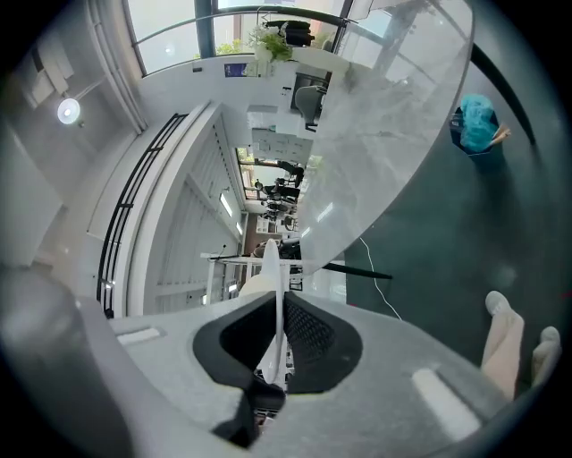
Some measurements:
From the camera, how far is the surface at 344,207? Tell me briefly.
About 40 cm.
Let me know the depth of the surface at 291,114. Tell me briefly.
Close to 230 cm.
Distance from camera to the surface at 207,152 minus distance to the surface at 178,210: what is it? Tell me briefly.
The surface at 207,152 is 76 cm farther back.
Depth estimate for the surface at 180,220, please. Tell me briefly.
Roughly 216 cm.
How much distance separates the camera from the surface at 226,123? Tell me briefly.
286 cm from the camera.
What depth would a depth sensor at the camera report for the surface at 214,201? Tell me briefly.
Maybe 361 cm.
